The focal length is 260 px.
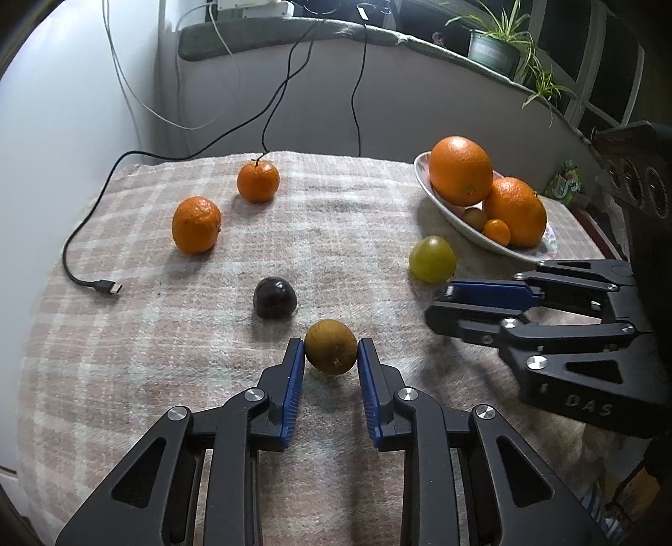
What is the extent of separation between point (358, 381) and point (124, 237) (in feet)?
0.699

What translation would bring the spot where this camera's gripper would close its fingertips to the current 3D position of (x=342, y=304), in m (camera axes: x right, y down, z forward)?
(0.007, -0.019, 0.029)

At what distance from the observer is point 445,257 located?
16.1 centimetres

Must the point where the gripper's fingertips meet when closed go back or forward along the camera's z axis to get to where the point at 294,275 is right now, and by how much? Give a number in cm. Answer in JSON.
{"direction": "forward", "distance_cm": 3.7}

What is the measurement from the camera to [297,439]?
105 millimetres

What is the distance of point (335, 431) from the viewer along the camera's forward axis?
0.110 meters

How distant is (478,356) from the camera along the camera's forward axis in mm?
144

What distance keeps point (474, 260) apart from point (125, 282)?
281 millimetres

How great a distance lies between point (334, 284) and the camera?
0.167 m

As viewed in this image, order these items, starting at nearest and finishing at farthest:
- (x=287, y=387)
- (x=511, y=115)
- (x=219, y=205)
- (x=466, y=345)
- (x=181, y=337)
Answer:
(x=287, y=387) → (x=181, y=337) → (x=466, y=345) → (x=219, y=205) → (x=511, y=115)

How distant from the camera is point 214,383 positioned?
11.3 centimetres

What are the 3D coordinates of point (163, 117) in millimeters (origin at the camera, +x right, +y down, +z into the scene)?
(-349, -335, 373)

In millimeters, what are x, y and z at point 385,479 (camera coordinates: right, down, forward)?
(26, 96, 95)

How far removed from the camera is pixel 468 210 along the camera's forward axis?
20.7 centimetres

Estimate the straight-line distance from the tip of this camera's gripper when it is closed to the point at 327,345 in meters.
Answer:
0.018

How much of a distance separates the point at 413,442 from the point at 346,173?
0.256 m

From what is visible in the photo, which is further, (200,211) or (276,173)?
(276,173)

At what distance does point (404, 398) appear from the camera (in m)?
0.076

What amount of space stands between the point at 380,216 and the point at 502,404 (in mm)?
176

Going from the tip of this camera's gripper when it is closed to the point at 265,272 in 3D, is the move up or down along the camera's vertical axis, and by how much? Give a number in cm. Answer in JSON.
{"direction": "up", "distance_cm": 3.9}

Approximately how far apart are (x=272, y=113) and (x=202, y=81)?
6.58 inches

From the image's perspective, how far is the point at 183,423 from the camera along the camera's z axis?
2.37 inches

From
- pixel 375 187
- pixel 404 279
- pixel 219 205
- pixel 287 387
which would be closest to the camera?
pixel 287 387

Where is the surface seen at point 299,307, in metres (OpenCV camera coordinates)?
(-0.019, 0.017, 0.155)

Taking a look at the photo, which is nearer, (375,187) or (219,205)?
(219,205)

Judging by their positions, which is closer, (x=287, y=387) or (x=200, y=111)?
(x=287, y=387)

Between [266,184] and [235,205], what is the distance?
0.033 meters
